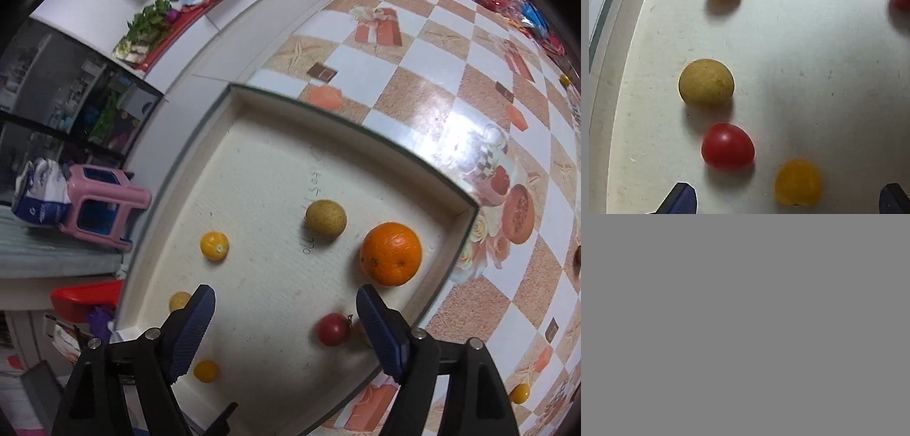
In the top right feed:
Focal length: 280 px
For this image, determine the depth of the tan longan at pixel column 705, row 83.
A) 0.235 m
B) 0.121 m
B

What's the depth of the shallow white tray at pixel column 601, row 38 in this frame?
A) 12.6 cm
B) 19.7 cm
A

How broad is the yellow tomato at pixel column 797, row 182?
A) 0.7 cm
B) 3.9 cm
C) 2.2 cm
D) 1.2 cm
C

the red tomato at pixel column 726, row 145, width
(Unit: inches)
1.0 in.

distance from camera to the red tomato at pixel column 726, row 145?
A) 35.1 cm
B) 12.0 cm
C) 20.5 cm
B

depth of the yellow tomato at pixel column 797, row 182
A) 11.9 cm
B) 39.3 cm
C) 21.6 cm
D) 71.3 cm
A

